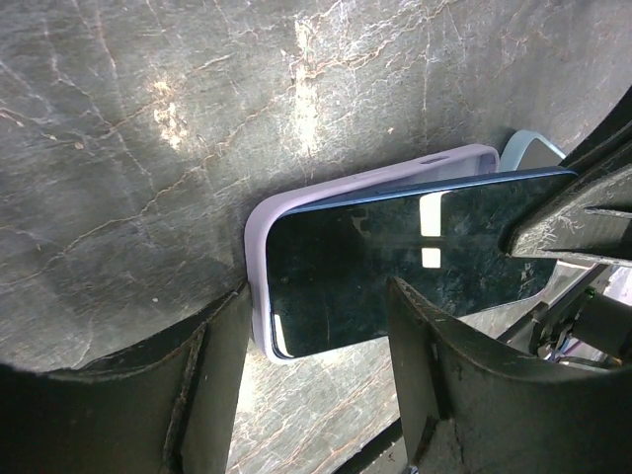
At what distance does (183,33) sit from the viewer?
0.346 feet

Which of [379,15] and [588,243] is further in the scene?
[588,243]

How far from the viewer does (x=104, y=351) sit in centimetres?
12.5

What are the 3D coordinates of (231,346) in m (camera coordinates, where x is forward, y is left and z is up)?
(0.116, 0.027, -0.032)

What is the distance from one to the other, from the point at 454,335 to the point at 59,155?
0.354 ft

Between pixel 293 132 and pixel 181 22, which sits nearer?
pixel 181 22

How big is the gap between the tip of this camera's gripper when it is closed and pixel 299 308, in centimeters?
1.3

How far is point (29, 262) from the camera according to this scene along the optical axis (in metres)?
0.103

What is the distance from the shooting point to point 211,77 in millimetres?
115

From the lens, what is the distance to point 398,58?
6.20 inches

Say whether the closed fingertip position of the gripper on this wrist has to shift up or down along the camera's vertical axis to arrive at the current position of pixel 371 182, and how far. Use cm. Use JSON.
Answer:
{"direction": "up", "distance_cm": 4.1}

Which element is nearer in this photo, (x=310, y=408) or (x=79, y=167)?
(x=79, y=167)

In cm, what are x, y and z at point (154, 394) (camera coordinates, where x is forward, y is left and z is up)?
(6.3, 2.8, -2.6)

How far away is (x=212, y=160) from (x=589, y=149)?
16.8 centimetres

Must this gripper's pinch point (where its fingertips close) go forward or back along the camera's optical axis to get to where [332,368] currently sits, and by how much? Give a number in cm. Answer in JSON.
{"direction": "forward", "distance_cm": 6.1}

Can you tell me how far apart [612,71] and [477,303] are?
0.815ft

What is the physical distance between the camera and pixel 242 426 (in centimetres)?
18.2

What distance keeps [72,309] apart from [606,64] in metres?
0.370

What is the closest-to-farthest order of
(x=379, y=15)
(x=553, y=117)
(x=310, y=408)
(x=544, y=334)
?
(x=379, y=15)
(x=310, y=408)
(x=553, y=117)
(x=544, y=334)

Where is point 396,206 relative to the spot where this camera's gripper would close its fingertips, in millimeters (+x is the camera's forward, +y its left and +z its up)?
(1, -31, 31)

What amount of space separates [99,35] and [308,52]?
2.52 inches

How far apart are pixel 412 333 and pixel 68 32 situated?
0.371ft

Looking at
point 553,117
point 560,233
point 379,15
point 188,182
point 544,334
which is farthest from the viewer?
point 544,334

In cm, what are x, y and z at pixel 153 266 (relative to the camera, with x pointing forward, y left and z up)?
(12.5, 5.4, -0.9)

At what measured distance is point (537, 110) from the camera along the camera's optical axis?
247 mm

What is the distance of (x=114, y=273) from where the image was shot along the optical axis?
118mm

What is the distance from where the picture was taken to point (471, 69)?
19.0cm
